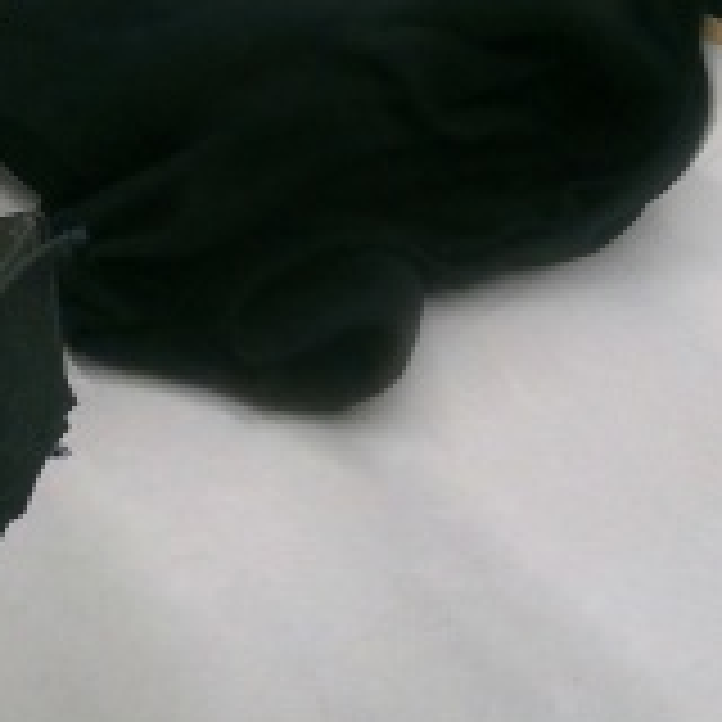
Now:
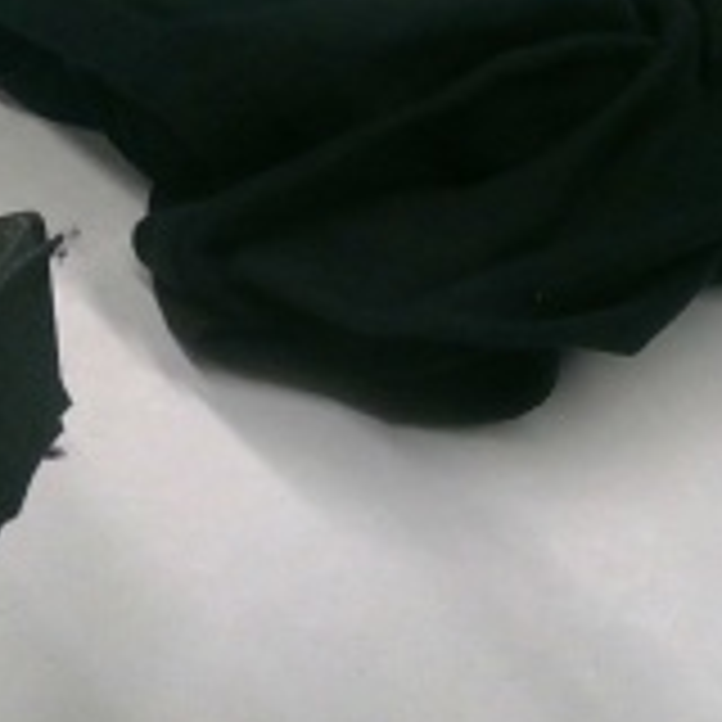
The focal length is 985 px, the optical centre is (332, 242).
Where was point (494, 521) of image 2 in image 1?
[356, 499]
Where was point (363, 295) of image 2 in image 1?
[226, 291]
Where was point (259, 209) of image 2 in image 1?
[130, 215]
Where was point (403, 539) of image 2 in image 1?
[267, 518]
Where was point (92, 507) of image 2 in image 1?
out of view
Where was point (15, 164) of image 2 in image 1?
out of view
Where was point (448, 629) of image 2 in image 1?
[305, 598]
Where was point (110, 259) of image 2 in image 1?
out of view
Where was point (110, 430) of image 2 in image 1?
out of view
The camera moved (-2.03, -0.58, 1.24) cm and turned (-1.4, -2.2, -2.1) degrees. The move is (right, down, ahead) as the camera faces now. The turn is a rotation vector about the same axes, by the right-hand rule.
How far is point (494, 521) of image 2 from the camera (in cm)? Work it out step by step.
Same point in image 1: (356, 499)
Lens distortion: small
Corrected for the turn = (356, 499) rotated by (1.4, 2.2, 2.1) degrees = (385, 475)
Shift in x = 385 − 494 = -109 px
Pixels from centre = 385 − 332 = 53 px
Depth = (focal length × move right − pixels from centre × move ahead) / shift = (985 × (-2.03) − 53 × 1.24) / (-109) = (-1999.55 − 65.72) / (-109) = -2065.27 / (-109) = 18.9 cm
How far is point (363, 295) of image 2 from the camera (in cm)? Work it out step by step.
Same point in image 1: (226, 291)
Lens distortion: small
Corrected for the turn = (226, 291) rotated by (1.4, 2.2, 2.1) degrees = (263, 264)
Shift in x = 263 − 363 = -100 px
Pixels from centre = 263 − 332 = -69 px
Depth = (focal length × move right − pixels from centre × move ahead) / shift = (985 × (-2.03) − (-69) × 1.24) / (-100) = (-1999.55 − (-85.56)) / (-100) = -1913.99 / (-100) = 19.1 cm
